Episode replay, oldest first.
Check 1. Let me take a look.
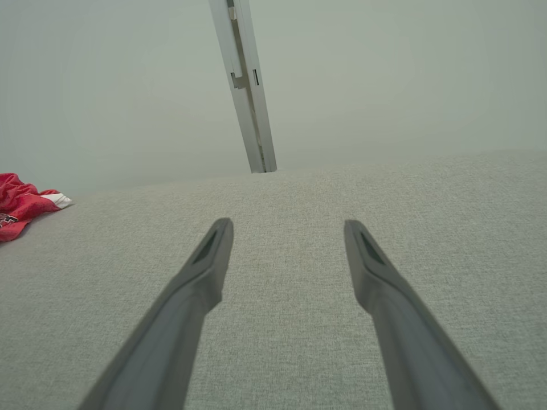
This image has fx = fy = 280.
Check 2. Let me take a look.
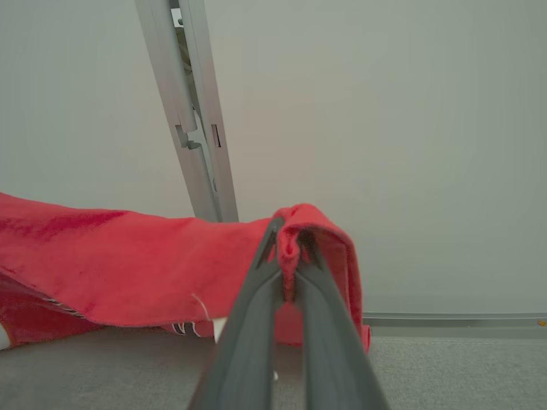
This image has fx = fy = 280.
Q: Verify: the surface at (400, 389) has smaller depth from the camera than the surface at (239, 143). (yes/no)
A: Yes
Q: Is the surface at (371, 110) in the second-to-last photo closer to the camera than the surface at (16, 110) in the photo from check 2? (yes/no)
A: No
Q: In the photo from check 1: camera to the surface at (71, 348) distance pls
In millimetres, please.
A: 239 millimetres
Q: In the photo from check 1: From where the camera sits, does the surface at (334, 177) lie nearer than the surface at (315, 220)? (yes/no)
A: No
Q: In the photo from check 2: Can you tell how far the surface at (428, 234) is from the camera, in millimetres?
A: 490 millimetres
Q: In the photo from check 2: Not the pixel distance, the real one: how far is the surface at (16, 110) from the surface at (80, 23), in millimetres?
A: 187 millimetres
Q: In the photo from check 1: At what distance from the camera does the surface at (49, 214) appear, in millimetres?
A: 483 millimetres
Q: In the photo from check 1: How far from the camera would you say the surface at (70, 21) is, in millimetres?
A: 632 millimetres
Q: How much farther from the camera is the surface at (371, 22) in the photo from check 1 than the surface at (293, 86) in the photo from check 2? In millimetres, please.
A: 212 millimetres
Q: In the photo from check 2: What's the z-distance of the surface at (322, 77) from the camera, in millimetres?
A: 375 millimetres
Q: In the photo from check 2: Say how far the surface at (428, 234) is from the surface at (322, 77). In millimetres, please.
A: 327 millimetres
